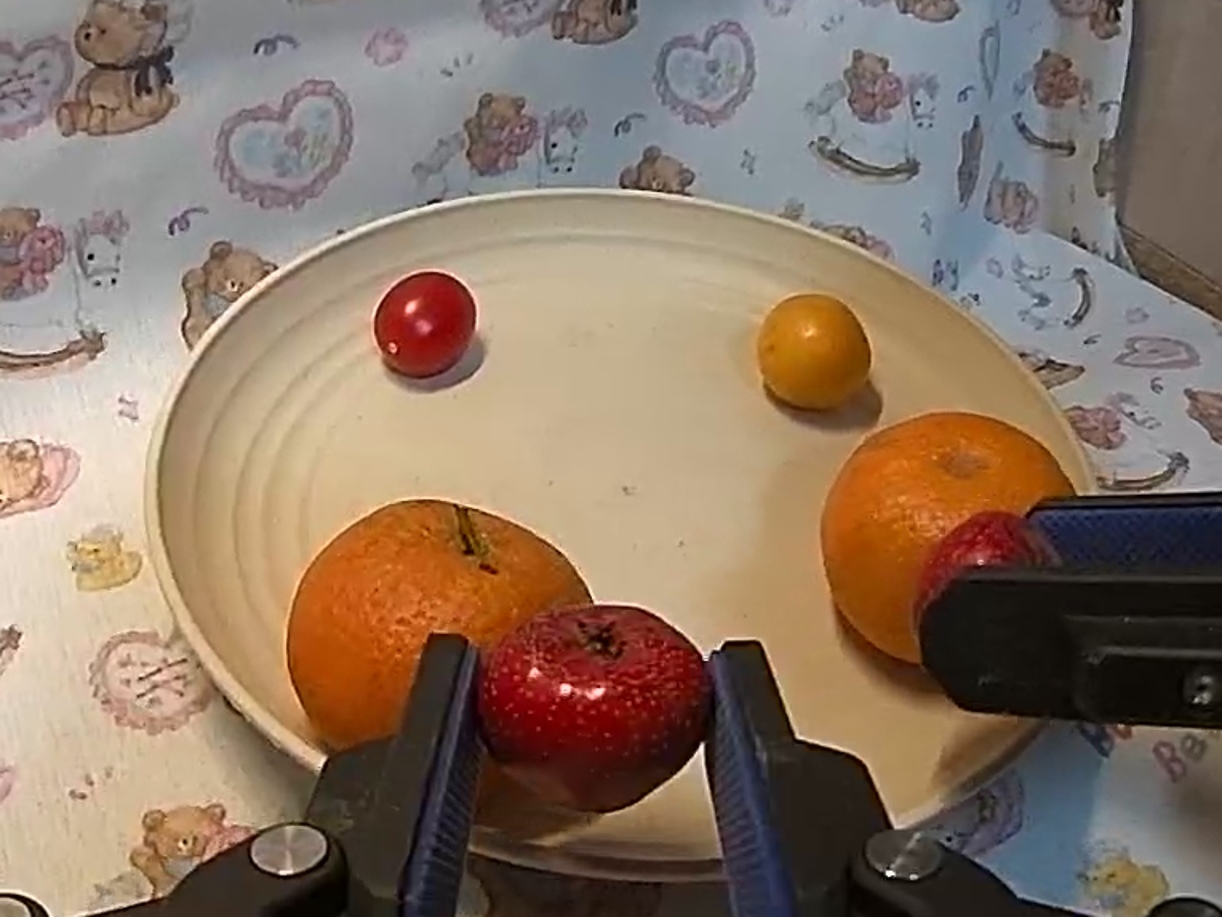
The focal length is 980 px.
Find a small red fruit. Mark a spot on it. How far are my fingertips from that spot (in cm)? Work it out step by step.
Where the fingertips would meet: at (579, 669), depth ≈ 13.1 cm
Small red fruit: at (587, 704), depth ≈ 10.4 cm
Forward = object depth - fingertip depth = 10.4 - 13.1 = -2.7 cm
Right of the fingertips ≈ 0.1 cm
Down from the fingertips ≈ -0.3 cm
Distance = sqrt(forward^2 + right^2 + down^2) = sqrt((-2.7)^2 + 0.1^2 + (-0.3)^2) = 2.7 cm
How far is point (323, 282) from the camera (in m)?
0.233
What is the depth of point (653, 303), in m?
0.261
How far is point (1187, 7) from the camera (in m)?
0.309
